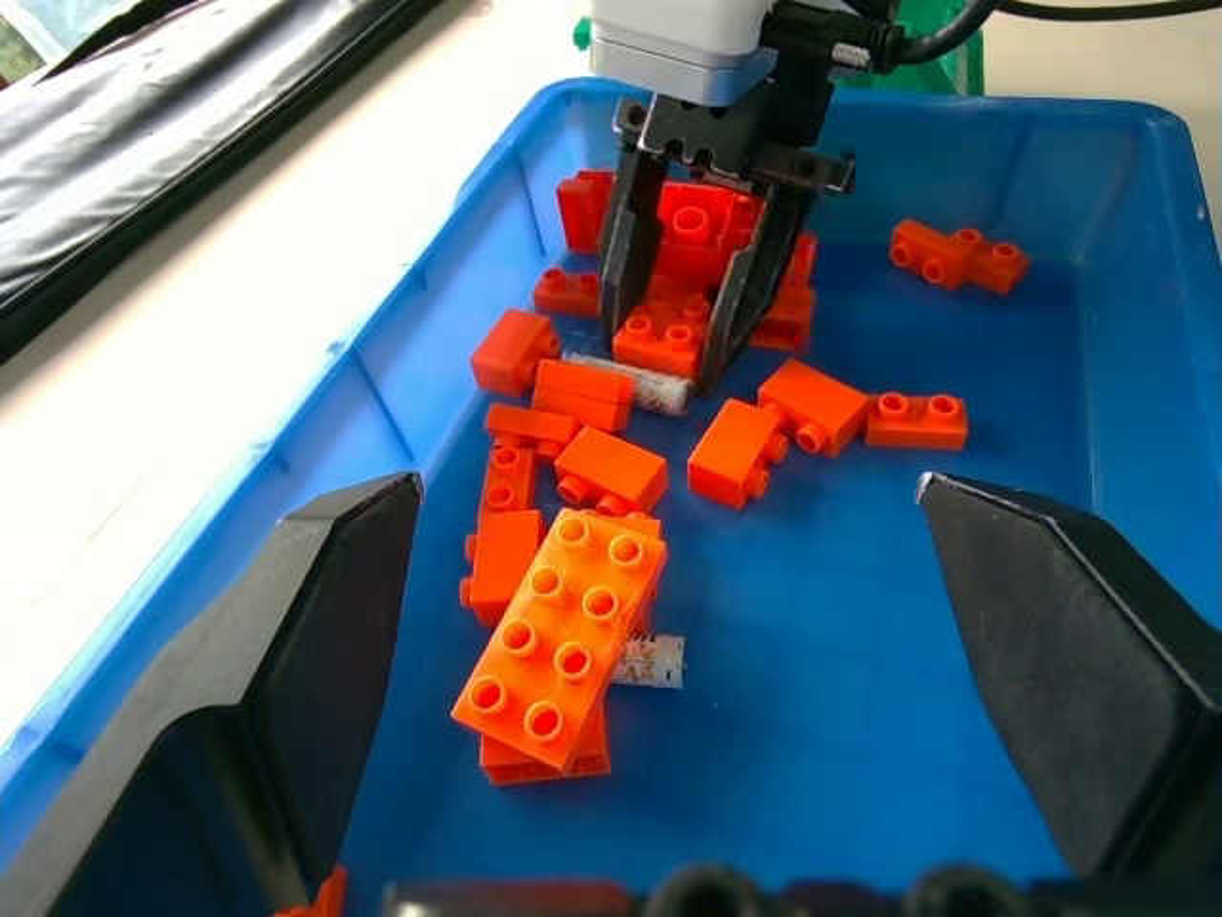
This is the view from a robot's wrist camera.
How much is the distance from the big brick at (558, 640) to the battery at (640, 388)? 10.0 cm
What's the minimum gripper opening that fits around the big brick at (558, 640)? 3.0 cm
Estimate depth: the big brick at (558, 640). 17.9 cm
